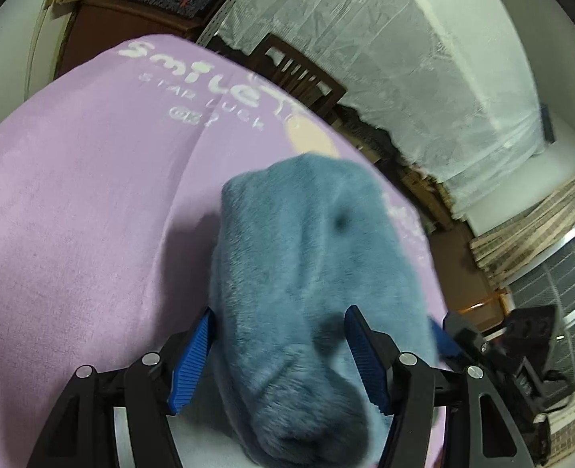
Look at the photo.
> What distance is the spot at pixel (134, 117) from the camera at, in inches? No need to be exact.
Approx. 8 inches
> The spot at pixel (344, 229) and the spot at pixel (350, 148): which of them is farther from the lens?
The spot at pixel (350, 148)
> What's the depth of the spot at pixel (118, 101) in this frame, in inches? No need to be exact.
Approx. 7 inches
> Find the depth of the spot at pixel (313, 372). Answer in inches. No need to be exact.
Approx. 4 inches
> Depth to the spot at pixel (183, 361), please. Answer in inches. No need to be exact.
Approx. 3 inches
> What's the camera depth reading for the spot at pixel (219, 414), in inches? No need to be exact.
Approx. 5 inches
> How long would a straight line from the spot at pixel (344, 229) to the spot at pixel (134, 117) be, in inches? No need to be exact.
Approx. 9 inches
